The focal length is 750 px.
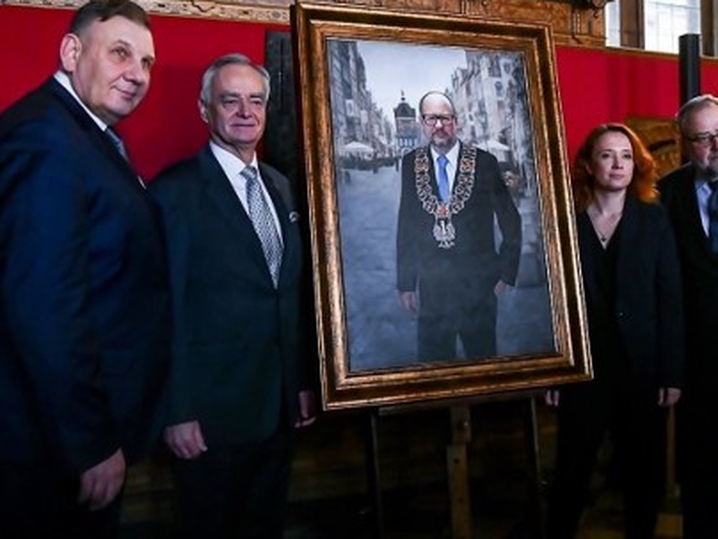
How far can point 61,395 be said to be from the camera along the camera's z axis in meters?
1.39

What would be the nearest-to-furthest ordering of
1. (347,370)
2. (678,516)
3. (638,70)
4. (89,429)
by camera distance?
(89,429), (347,370), (678,516), (638,70)

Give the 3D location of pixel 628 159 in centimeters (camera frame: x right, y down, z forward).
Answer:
(85, -35, 234)

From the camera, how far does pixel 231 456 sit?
200 centimetres

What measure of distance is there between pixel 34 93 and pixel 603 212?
1.73m

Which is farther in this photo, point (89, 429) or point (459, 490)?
point (459, 490)

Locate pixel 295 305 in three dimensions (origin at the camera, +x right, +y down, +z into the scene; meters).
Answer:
(-0.17, 0.10, 2.08)

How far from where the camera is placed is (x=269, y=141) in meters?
3.23

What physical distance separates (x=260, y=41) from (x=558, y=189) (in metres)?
2.11

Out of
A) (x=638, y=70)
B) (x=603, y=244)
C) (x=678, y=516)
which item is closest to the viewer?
(x=603, y=244)

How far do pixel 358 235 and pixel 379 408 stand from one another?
478mm

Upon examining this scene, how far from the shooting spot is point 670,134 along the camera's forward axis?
4.76m

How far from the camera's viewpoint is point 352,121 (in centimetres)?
212

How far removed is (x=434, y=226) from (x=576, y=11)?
2931 mm

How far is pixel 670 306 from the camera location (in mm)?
2308

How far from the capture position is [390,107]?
2.16 m

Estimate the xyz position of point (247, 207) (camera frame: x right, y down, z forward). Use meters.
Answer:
(-0.30, -0.17, 2.06)

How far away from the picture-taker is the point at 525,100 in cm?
232

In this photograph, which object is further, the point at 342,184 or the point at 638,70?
the point at 638,70

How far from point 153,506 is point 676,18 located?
5.88m

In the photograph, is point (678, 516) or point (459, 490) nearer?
point (459, 490)

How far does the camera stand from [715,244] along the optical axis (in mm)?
2344

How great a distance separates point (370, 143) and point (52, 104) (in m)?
0.90
